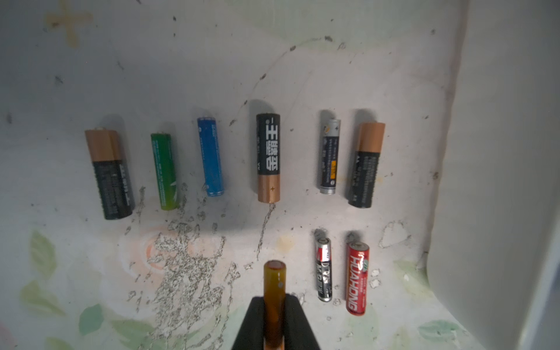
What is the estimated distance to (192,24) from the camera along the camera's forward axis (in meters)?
0.110

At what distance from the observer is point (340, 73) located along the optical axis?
0.388 ft

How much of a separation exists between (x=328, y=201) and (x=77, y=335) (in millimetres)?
206

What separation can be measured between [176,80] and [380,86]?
0.123 meters

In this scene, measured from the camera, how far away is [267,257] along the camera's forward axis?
0.140 meters

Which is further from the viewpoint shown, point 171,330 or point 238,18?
point 171,330

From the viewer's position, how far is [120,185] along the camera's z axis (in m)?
0.117

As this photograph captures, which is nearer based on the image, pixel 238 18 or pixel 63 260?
pixel 238 18

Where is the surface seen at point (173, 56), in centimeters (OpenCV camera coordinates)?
(-5.8, -6.9, 11.2)

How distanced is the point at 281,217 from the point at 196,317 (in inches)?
3.78

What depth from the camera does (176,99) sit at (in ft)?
0.383

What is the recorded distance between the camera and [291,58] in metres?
0.115

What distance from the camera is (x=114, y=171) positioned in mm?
114

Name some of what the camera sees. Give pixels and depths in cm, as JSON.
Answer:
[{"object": "amber battery", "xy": [274, 278], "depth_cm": 8.2}]

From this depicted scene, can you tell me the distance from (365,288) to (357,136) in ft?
0.317

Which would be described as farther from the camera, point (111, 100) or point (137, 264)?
point (137, 264)

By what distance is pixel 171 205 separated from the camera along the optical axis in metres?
0.121

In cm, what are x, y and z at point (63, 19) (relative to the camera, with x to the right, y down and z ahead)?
(-11.4, -8.5, 10.6)
